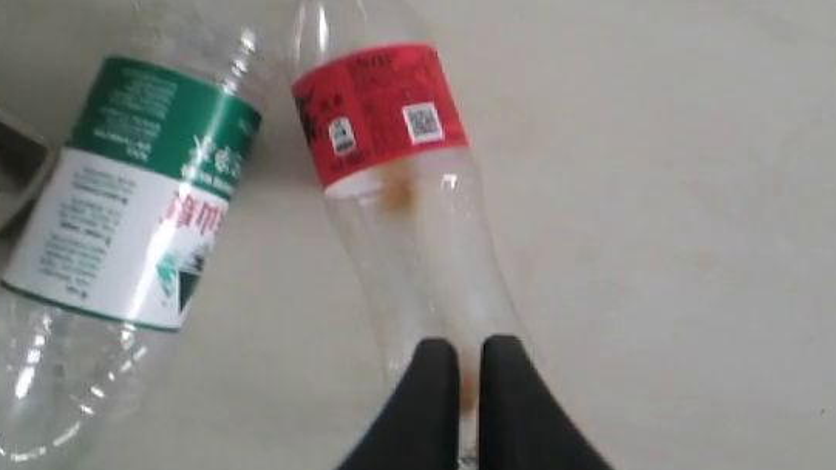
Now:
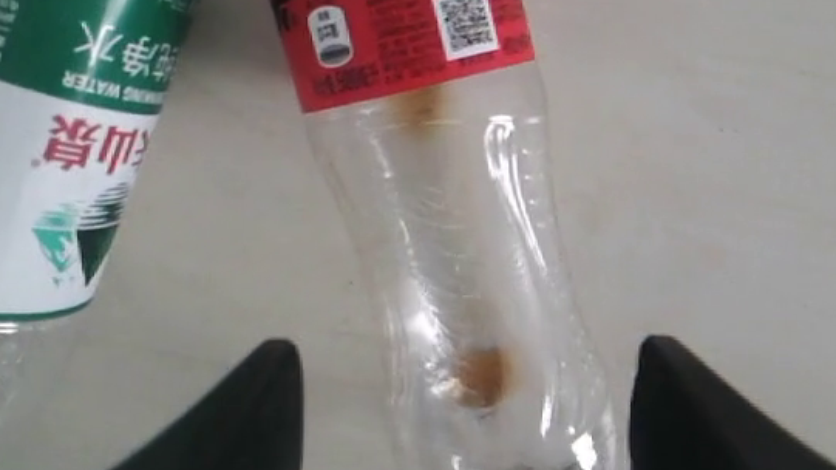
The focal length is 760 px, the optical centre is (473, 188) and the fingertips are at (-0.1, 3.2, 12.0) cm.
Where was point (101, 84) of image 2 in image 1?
[202, 175]
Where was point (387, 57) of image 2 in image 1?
[376, 144]
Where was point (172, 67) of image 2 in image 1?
[240, 172]
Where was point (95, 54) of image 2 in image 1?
[200, 156]
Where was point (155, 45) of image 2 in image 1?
[232, 153]
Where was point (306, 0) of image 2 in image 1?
[327, 117]
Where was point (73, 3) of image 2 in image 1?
[189, 125]
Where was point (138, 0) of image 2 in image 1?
[225, 125]
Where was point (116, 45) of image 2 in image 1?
[211, 150]
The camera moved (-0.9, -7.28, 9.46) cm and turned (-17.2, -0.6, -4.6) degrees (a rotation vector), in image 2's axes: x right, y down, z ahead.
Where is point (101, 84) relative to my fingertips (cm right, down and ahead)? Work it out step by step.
Same point in image 1: (202, 175)
Lens distortion: small
Without the rotation = (202, 175) rotated by (17.2, 0.6, 4.6) degrees = (207, -84)
Parallax in y = -84 − 84 = -168 px
Pixels from centre = -84 − 188 = -272 px
Depth = (focal length × move down − pixels from centre × move ahead) / parallax = (760 × (-7.28) − (-272) × 9.46) / (-168) = (-5532.8 − (-2573.12)) / (-168) = -2959.68 / (-168) = 17.6 cm
Right of the camera = (x − centre x) × depth / focal length = (101 − 473) × 17.6 / 760 = -8.6 cm
Down from the camera = (y − centre y) × depth / focal length = (84 − 188) × 17.6 / 760 = -2.4 cm
From the fingertips = (right, down, depth) − fingertips = (-8.6, -2.4, 17.6) − (-0.1, 3.2, 12.0) = (-8.5, -5.6, 5.6) cm
Would closing now pinch that exact spot? no
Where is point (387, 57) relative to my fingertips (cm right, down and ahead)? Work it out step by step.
Same point in image 1: (376, 144)
Lens distortion: small
Without the rotation = (376, 144) rotated by (17.2, 0.6, 4.6) degrees = (392, -104)
Parallax in y = -104 − 57 = -161 px
Pixels from centre = -104 − 188 = -292 px
Depth = (focal length × move down − pixels from centre × move ahead) / parallax = (760 × (-7.28) − (-292) × 9.46) / (-161) = (-5532.8 − (-2762.32)) / (-161) = -2770.48 / (-161) = 17.2 cm
Right of the camera = (x − centre x) × depth / focal length = (387 − 473) × 17.2 / 760 = -1.9 cm
Down from the camera = (y − centre y) × depth / focal length = (57 − 188) × 17.2 / 760 = -3.0 cm
From the fingertips = (right, down, depth) − fingertips = (-1.9, -3.0, 17.2) − (-0.1, 3.2, 12.0) = (-1.8, -6.2, 5.2) cm
Would closing now pinch that exact spot? no
